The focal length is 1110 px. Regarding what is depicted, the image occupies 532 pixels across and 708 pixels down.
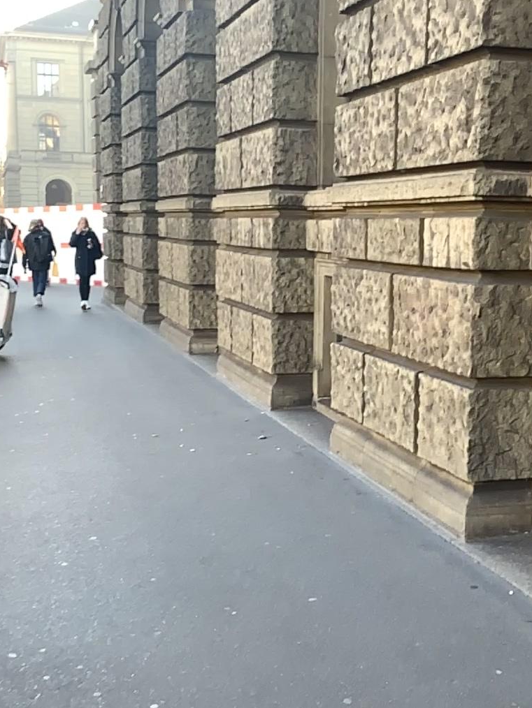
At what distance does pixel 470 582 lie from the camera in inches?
189

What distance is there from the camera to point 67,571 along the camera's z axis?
4802mm

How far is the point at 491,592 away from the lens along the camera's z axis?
4631 millimetres

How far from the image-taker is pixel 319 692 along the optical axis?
11.8 ft

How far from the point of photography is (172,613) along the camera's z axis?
4323 mm

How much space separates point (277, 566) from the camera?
194 inches
